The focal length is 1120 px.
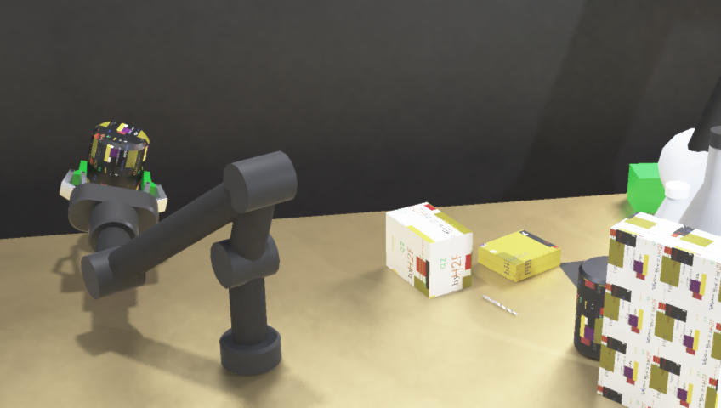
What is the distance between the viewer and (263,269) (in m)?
1.312

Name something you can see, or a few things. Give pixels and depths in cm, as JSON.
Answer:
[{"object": "jar", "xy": [116, 155], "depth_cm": 157.5}]

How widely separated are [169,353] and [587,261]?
1.735ft

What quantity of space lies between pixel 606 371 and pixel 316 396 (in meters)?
0.335

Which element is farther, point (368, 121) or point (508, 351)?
point (368, 121)

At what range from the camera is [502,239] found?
161.9cm

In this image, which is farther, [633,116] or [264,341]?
[633,116]

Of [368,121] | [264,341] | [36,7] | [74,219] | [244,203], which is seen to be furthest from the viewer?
[368,121]

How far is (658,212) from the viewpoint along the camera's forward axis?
1.456m

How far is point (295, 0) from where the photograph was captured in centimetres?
182.6

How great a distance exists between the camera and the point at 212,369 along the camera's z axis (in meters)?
1.366

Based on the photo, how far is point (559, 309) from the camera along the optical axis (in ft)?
4.871

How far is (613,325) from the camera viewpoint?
1254 mm

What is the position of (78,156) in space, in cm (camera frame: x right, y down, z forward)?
(-47.3, -7.9, 188.2)

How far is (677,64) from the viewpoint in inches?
77.34

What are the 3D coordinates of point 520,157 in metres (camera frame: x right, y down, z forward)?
(0.285, -0.082, 1.995)

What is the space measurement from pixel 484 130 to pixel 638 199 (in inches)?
12.97

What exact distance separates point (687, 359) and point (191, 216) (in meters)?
0.568
